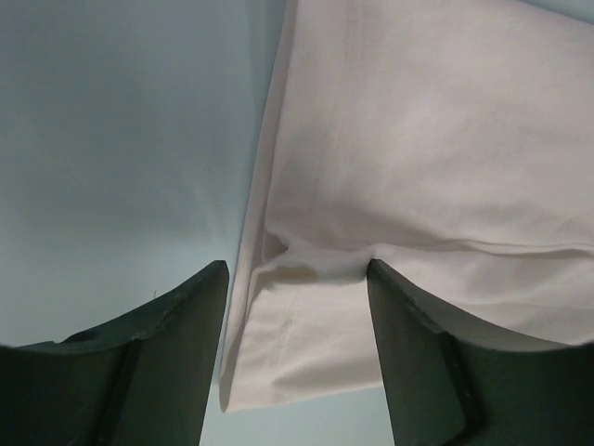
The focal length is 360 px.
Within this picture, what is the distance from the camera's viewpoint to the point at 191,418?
100 millimetres

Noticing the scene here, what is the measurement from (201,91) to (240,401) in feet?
0.564

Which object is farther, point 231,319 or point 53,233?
point 231,319

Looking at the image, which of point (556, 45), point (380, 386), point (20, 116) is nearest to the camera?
point (20, 116)

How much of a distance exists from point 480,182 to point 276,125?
0.112 metres

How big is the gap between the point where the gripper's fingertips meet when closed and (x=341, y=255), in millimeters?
32

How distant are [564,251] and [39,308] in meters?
0.293

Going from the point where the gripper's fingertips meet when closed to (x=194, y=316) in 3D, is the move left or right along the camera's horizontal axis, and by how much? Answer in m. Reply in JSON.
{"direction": "left", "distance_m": 0.028}

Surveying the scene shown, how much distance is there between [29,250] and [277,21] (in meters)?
0.137

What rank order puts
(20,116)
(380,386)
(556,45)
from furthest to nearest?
(380,386) → (556,45) → (20,116)

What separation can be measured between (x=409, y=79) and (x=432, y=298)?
97 mm

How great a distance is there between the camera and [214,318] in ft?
0.411

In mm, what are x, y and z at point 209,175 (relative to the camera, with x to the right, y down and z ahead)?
(-38, -21, 153)

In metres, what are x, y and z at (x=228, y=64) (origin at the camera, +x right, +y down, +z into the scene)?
(-0.027, -0.061, 0.136)

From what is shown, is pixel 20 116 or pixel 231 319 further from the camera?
pixel 231 319

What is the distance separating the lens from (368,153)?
0.165m

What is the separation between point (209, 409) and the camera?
8.98 inches

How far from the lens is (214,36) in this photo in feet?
0.427

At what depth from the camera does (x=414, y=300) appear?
0.324 ft

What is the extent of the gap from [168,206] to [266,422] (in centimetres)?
17.6

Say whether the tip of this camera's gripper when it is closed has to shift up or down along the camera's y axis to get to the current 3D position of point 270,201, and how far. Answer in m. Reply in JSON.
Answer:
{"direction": "up", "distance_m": 0.029}

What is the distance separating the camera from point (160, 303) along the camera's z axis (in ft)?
0.321

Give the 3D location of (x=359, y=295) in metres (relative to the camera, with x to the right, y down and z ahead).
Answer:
(0.032, 0.038, 0.196)

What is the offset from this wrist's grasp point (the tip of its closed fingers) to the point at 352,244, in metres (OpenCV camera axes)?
(0.028, -0.008, 0.032)

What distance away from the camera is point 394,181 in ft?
0.572

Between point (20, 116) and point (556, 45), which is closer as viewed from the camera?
point (20, 116)

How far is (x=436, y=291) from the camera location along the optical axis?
0.199 meters
